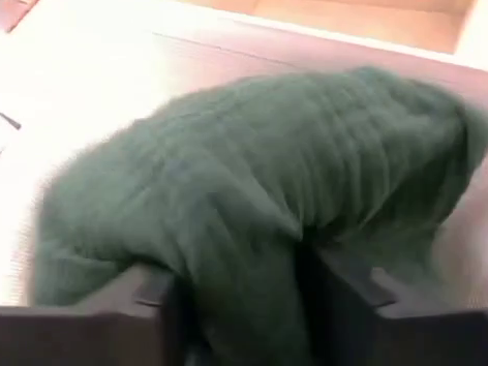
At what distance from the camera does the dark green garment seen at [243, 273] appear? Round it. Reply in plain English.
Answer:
The camera is 8 centimeters from the dark green garment.
